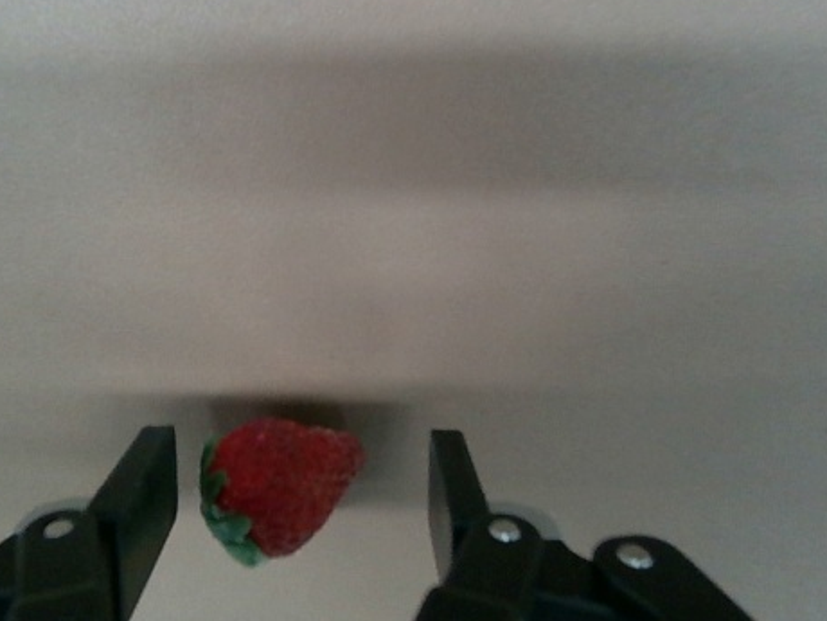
Distance from the fingertips to the red strawberry: 1.6 cm.
